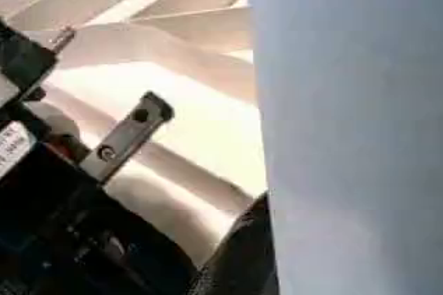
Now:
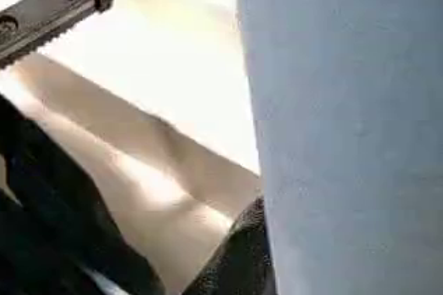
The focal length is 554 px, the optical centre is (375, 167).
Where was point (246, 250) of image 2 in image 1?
on the gripper
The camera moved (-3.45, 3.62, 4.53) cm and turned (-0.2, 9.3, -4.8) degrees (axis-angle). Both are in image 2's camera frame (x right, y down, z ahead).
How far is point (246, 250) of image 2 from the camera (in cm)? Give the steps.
Match in image 1: it moves with the camera, so can't triangulate
Depth ≈ 7.8 cm
